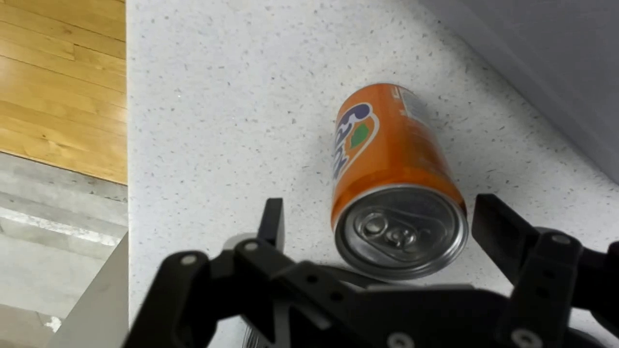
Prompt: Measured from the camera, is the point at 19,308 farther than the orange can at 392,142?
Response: yep

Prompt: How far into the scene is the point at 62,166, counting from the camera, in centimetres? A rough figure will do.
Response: Estimated at 138 centimetres.

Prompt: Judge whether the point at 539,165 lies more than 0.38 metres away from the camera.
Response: nope

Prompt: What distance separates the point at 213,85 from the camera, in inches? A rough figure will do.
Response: Somewhere near 9 inches.

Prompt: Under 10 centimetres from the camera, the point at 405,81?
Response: nope

